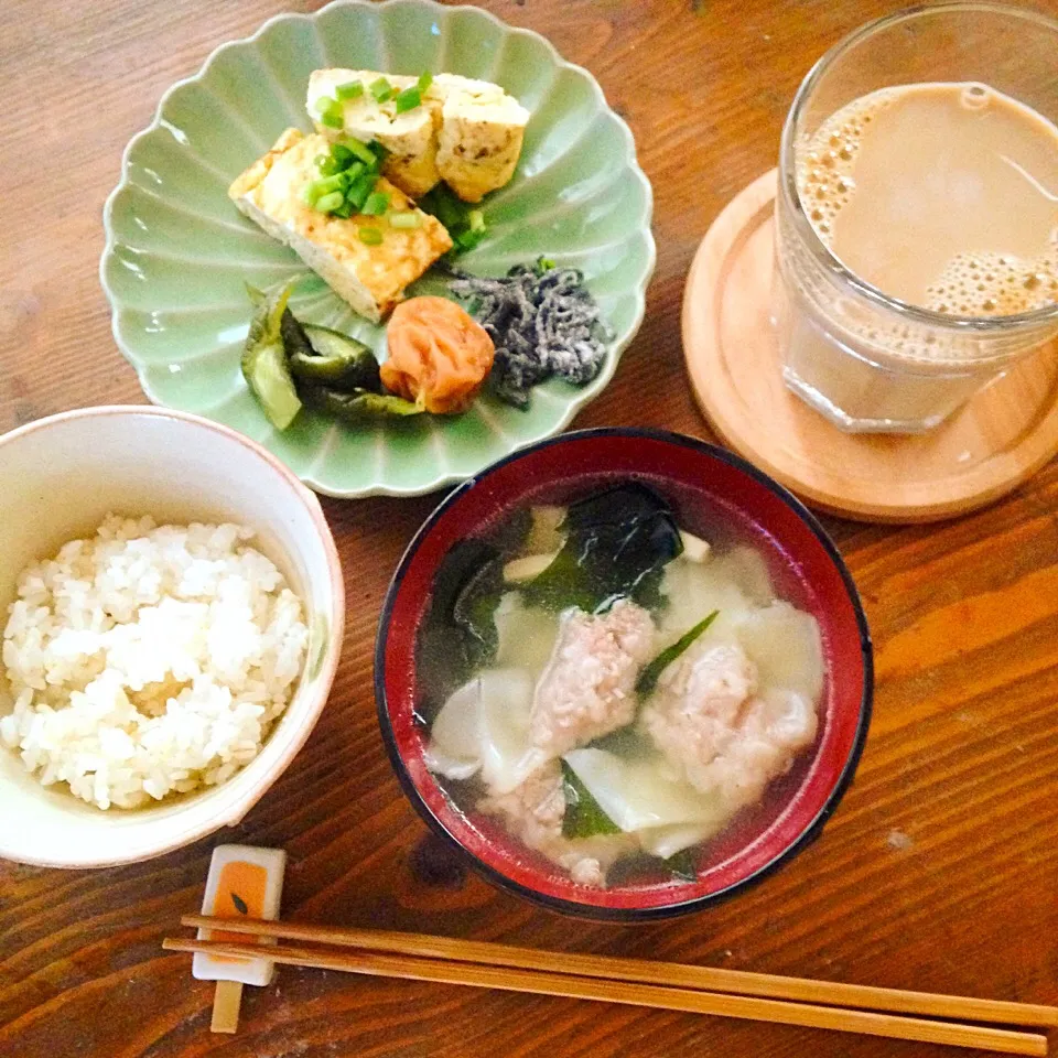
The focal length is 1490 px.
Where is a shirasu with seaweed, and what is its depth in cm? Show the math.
Pixel: (537, 326)
Opposite edges: (453, 269), (596, 374)
Span in pixels = √((596 - 453)² + (374 - 269)²) = 177 px
Physical span ≈ 4.8 cm
Depth = focal length · physical span / span in pixels = 1490 · 4.8 / 177 = 40.4 cm
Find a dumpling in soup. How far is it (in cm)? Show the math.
Pixel: (725, 722)
Opposite edges: (661, 673), (787, 768)
Span in pixels = √((787 - 661)² + (768 - 673)²) = 158 px
Physical span ≈ 3.7 cm
Depth = focal length · physical span / span in pixels = 1490 · 3.7 / 158 = 34.9 cm
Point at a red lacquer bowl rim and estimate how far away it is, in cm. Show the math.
Pixel: (679, 903)
Opposite edges: (375, 691), (873, 678)
Span in pixels = √((873 - 375)² + (691 - 678)²) = 498 px
Physical span ≈ 10.8 cm
Depth = focal length · physical span / span in pixels = 1490 · 10.8 / 498 = 32.3 cm
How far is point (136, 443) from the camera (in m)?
0.344
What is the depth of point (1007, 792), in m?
0.368
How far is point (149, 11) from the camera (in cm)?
44.4
